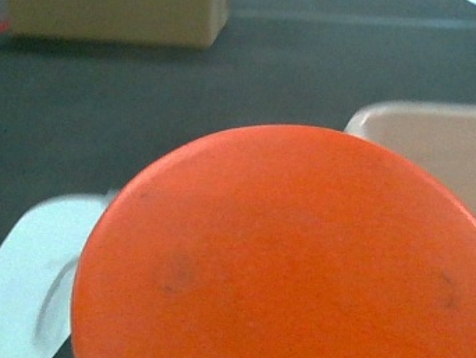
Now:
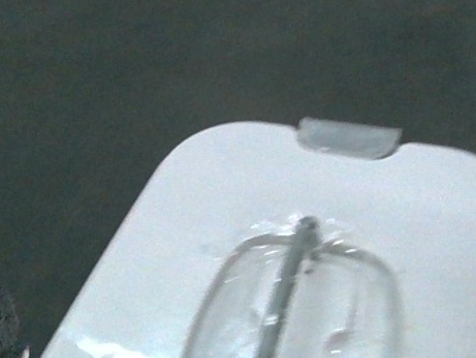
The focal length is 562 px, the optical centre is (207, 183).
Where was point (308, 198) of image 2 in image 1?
hidden
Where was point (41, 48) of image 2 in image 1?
out of view
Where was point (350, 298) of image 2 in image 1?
hidden
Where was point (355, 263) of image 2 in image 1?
hidden
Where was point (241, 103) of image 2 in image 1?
[67, 192]
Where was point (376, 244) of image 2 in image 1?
hidden
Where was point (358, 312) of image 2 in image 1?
hidden
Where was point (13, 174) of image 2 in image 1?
out of view
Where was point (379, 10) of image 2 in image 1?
[160, 133]
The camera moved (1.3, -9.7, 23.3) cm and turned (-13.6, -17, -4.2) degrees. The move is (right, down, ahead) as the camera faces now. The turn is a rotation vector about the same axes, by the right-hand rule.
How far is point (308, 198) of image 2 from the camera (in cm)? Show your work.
Same point in image 1: hidden, so can't triangulate
Depth by eye ≈ 32.6 cm
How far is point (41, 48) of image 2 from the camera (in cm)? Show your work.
Same point in image 1: out of view, so can't triangulate
Depth by eye ≈ 60.2 cm
